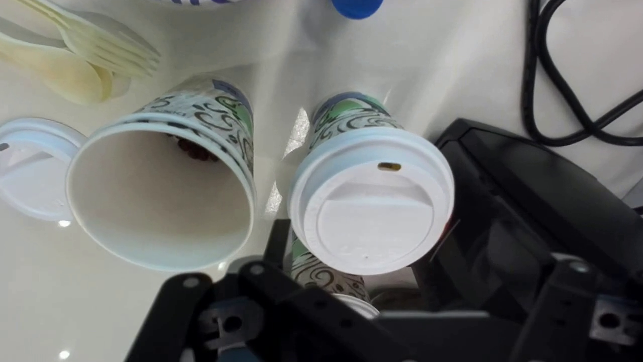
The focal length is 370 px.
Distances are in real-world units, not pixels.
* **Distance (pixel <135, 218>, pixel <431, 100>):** 9 inches
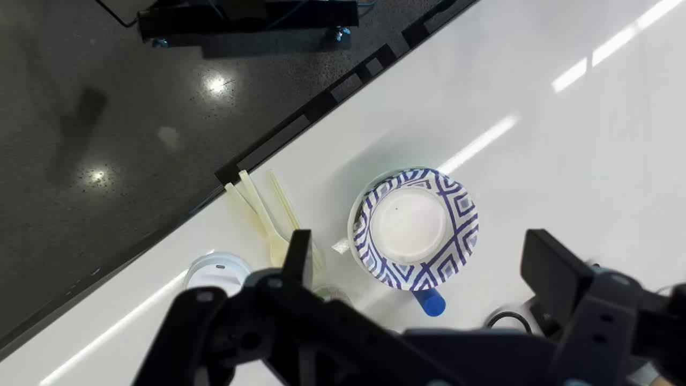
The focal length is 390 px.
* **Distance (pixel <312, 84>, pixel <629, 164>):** 39 inches
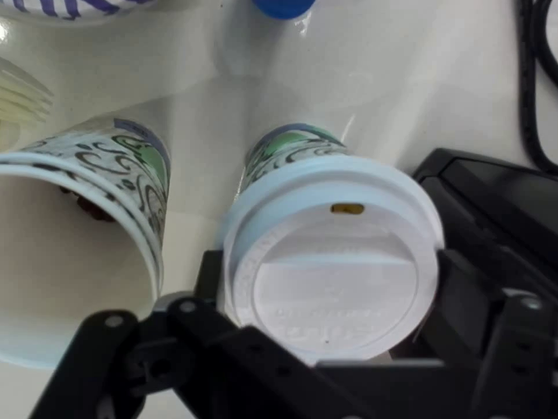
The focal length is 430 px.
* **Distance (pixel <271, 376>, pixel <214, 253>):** 3 inches
